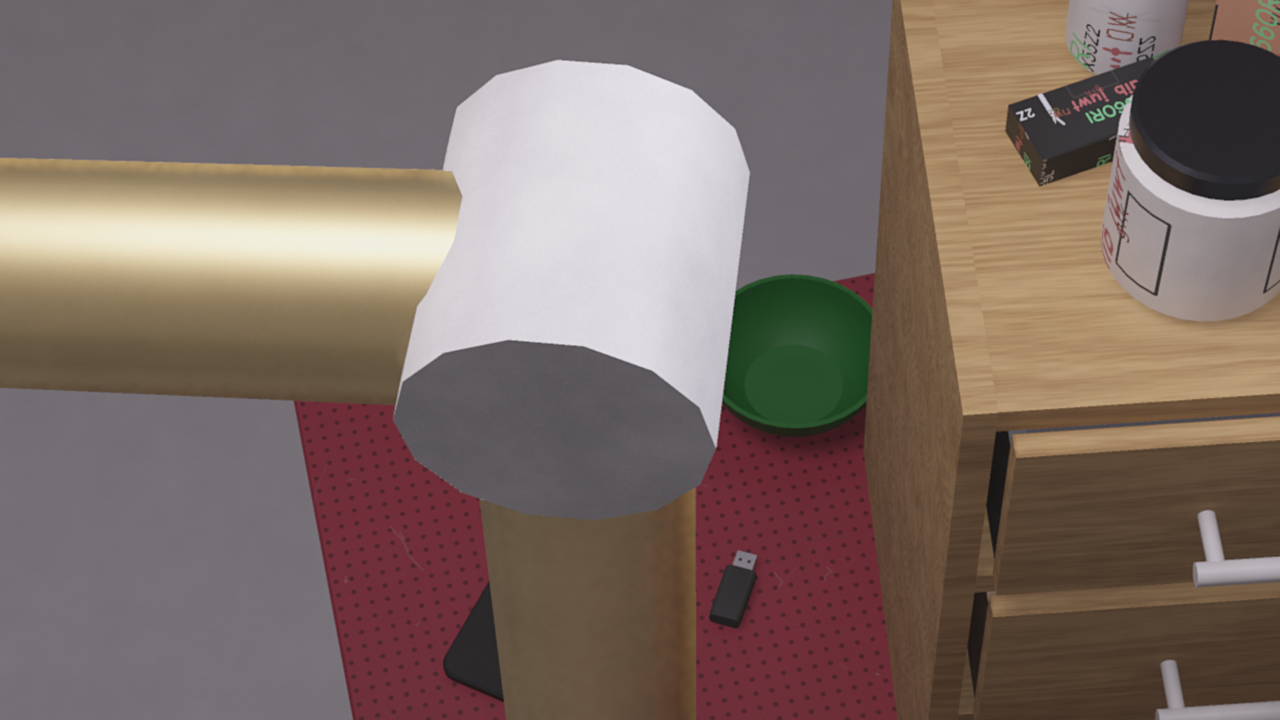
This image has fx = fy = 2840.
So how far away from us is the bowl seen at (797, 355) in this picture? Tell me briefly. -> The bowl seen at (797, 355) sits 1.74 metres from the camera.
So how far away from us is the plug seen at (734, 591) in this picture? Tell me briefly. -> The plug seen at (734, 591) sits 1.64 metres from the camera.
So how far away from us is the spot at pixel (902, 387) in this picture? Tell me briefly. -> The spot at pixel (902, 387) sits 1.45 metres from the camera.
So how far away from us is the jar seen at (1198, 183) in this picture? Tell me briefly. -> The jar seen at (1198, 183) sits 1.15 metres from the camera.
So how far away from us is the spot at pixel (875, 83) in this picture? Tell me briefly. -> The spot at pixel (875, 83) sits 2.72 metres from the camera.
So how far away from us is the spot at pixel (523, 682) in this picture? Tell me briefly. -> The spot at pixel (523, 682) sits 1.07 metres from the camera.
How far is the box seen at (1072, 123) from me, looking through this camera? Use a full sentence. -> Looking through the camera, the box seen at (1072, 123) is about 1.26 metres away.
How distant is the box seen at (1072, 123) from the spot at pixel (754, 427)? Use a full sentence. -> The real-world distance between the spot at pixel (754, 427) and the box seen at (1072, 123) is approximately 0.46 metres.
